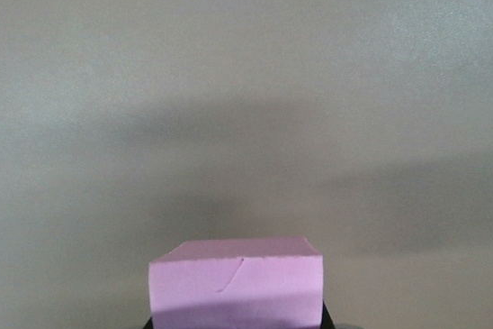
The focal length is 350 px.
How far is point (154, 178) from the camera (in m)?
0.298
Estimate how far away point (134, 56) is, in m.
0.271
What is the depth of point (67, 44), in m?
0.276
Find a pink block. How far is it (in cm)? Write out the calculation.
Position in the image: (236, 305)
Edge pixels: (152, 314), (320, 314)
Apparent size = 320 - 152 = 168 px
Real size ≈ 5.7 cm
Distance from the camera = focal length · real size / apparent size = 350 · 5.7 / 168 = 11.9 cm
